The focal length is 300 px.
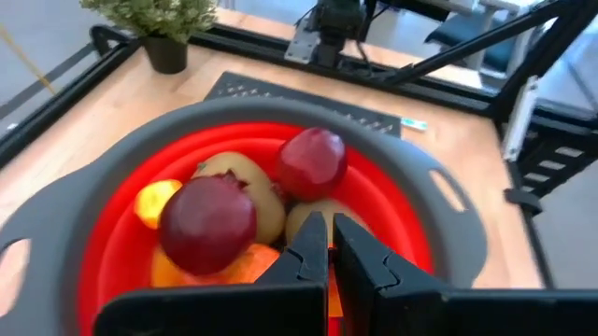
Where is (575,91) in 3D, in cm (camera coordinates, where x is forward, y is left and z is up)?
(235.1, -215.1, 62.3)

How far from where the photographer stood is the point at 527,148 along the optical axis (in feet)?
2.088

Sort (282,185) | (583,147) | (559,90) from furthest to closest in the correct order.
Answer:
1. (559,90)
2. (583,147)
3. (282,185)

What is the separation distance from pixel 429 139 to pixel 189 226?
0.503m

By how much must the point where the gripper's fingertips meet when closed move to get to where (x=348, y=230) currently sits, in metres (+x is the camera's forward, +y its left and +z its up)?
(-0.021, -0.004, 0.002)

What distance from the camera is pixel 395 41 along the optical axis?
169.6 cm

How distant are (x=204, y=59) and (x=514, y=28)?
1.790ft

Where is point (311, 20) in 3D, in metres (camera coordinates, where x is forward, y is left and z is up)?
(0.687, -0.023, 0.345)

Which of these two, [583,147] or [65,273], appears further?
[583,147]

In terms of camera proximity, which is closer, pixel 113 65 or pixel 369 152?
pixel 369 152

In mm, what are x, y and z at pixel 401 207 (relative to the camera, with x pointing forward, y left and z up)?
(193, -64, -23)

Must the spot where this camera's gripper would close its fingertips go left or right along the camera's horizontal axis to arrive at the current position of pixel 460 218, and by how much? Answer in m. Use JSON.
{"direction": "right", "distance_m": 0.077}

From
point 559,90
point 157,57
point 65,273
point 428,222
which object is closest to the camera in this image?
point 65,273

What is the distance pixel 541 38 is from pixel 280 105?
526mm

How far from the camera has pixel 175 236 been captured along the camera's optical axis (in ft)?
0.431

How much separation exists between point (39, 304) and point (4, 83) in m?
2.251

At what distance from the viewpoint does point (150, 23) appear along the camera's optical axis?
43.6 centimetres

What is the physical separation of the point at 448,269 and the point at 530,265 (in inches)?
13.96

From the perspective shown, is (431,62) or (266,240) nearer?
(266,240)

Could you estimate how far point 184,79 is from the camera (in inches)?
21.46

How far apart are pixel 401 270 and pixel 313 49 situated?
0.624 meters

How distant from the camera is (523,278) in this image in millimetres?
393

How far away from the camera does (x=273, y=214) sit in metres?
0.196

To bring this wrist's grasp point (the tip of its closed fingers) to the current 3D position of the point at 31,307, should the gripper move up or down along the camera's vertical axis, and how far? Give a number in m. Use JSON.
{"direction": "down", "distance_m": 0.032}

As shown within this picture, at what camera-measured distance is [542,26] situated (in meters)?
0.489

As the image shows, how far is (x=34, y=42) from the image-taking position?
191.2 centimetres

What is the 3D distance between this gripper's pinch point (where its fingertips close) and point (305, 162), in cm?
7.8
